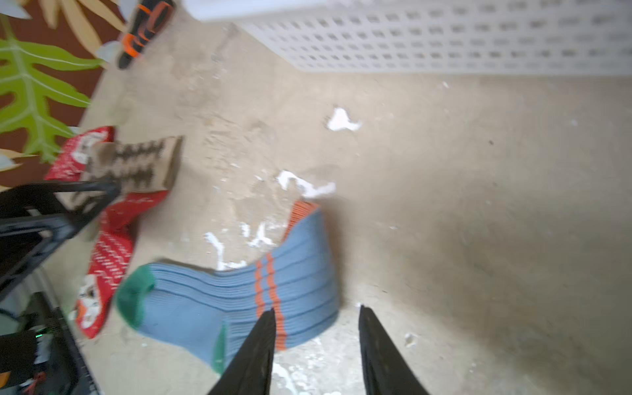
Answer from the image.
is point (552, 356) further away than 250 mm from cam
(Y/N) N.
Of point (128, 260) and point (461, 348), which lies nearer to the camera? Point (461, 348).
depth of point (221, 309) relative to point (450, 286), how much more 62 mm.
